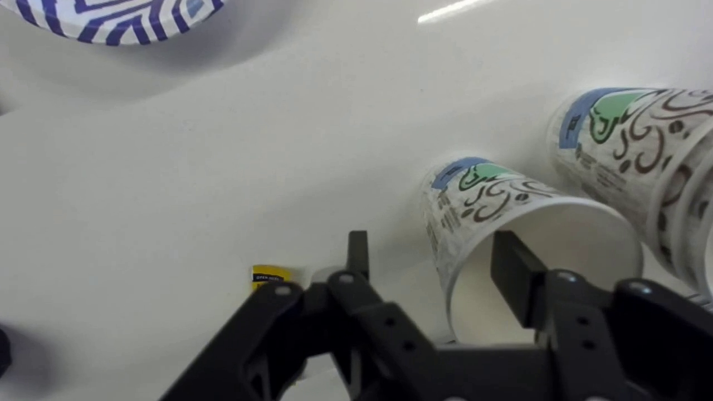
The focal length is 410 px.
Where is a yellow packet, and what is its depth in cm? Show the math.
Pixel: (260, 270)
Edges: (252, 278), (287, 268)
Apparent size = sqrt((287 - 252)^2 + (278 - 268)^2) = 36 px
Actual size: about 2.4 cm
Depth = focal length * actual size / apparent size = 410 * 2.4 / 36 = 27.3 cm
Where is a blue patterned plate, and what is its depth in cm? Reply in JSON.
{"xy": [115, 23], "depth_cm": 18.8}
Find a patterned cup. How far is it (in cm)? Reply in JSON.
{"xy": [630, 141], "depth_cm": 18.9}
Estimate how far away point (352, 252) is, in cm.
14.4
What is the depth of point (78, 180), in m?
0.247
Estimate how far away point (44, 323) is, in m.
0.284
